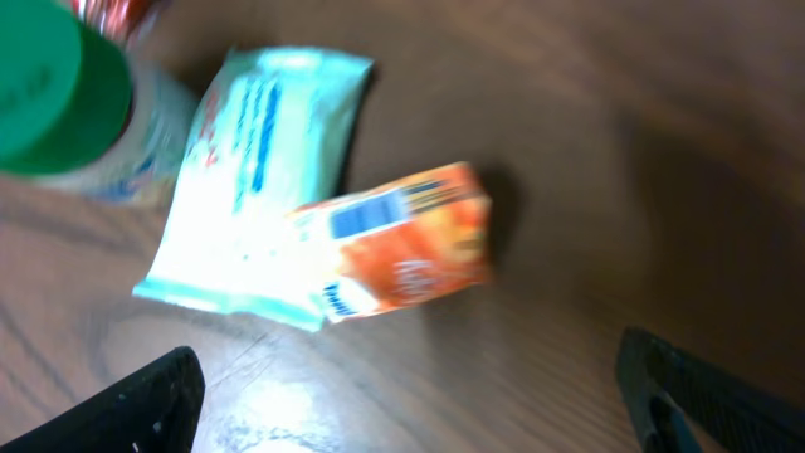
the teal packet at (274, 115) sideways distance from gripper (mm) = left by 55
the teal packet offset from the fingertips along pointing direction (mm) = 111
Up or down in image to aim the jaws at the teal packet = up
